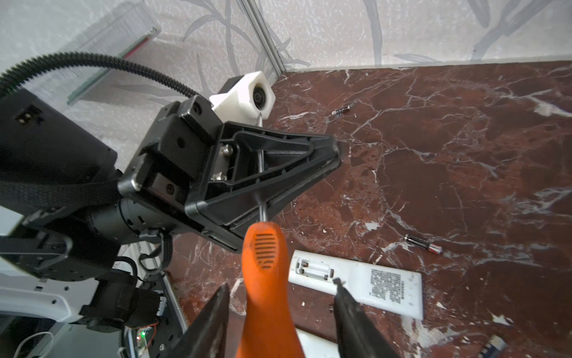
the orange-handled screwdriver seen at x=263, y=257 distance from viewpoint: 3.4 inches
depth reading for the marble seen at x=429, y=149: 13.6 inches
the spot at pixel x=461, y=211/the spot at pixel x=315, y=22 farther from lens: The spot at pixel x=315, y=22
